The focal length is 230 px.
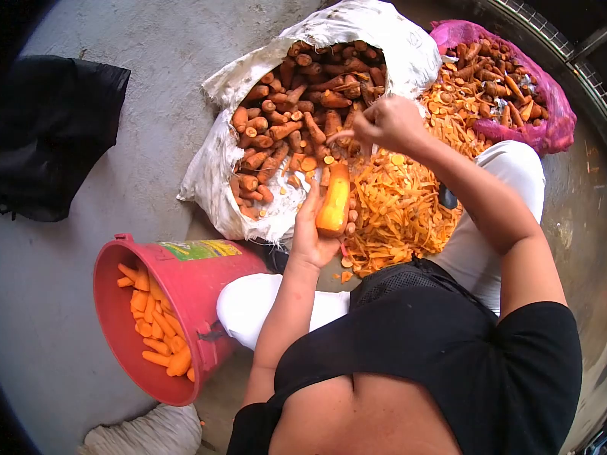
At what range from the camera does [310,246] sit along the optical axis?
32.2cm

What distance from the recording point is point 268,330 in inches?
13.09

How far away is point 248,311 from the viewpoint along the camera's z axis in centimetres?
38.2

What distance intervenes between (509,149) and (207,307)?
2.080 feet

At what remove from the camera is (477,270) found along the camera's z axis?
0.30 meters

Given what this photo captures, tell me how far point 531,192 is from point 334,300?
421 millimetres

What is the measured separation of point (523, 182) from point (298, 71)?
0.74 metres

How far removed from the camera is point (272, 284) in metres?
0.42

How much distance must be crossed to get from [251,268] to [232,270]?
12.0 centimetres

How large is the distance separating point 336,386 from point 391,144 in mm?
304

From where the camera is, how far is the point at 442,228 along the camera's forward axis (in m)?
0.71

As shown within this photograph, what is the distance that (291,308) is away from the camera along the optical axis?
0.33 meters

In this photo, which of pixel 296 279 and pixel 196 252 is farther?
pixel 196 252

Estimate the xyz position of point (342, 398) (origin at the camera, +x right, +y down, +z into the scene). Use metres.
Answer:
(0.038, 0.180, 0.195)

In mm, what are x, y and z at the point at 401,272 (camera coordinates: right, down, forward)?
(155, 71, 340)

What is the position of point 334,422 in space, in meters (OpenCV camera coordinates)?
(0.026, 0.195, 0.169)

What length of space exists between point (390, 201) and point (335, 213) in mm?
409

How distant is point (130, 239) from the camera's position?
0.42m

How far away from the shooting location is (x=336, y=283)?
2.788 feet
